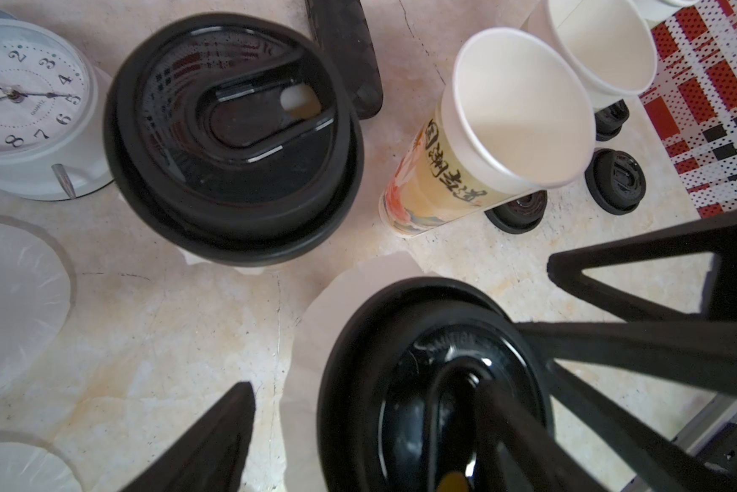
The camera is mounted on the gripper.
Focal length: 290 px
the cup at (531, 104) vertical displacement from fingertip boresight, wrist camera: up 7.5cm
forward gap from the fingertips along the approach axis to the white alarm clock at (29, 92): 16.4cm
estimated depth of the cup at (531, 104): 17.9cm
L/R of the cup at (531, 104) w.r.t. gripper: right
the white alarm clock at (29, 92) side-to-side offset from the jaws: left 23.9cm
